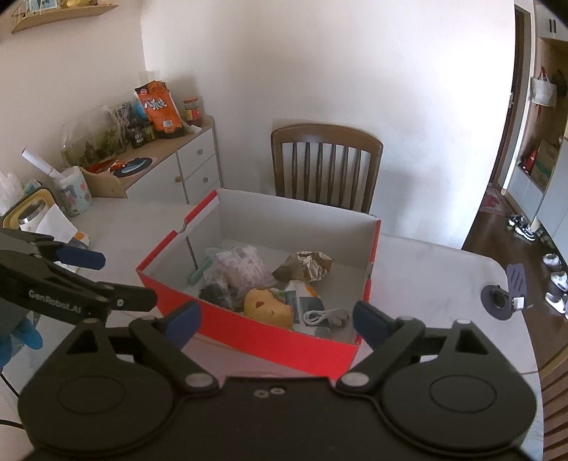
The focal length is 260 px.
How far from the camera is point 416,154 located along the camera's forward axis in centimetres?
94.6

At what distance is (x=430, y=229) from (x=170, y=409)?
53.75 inches

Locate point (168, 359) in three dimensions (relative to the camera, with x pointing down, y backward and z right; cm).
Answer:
(3.3, -6.2, -3.1)

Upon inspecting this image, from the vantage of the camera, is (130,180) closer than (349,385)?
No

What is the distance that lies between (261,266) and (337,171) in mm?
828

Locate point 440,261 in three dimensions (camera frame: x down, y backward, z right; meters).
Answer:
(0.045, -0.446, 0.317)

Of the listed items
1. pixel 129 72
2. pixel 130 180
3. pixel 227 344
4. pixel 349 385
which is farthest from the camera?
pixel 129 72

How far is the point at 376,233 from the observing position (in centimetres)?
35.7

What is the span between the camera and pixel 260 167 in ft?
4.019

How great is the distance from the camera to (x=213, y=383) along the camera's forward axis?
5.4 centimetres

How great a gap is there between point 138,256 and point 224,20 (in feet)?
3.185

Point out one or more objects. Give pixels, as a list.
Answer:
- white cable (325, 315)

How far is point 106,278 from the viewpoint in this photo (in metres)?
0.438

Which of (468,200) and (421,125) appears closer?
(421,125)

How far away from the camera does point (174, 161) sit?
89.5 cm

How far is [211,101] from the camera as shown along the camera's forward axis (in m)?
1.050

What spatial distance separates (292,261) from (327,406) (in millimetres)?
325

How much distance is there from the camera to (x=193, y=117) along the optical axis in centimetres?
103.2
